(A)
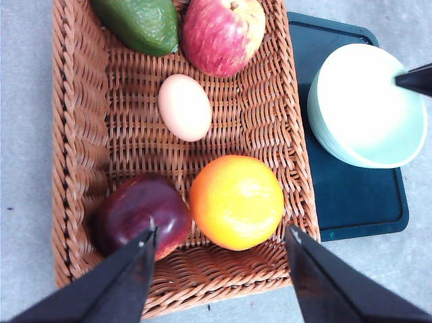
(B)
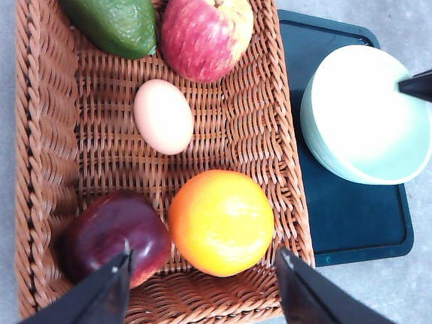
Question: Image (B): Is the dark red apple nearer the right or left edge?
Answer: Left

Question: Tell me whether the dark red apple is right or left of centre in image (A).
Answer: Left

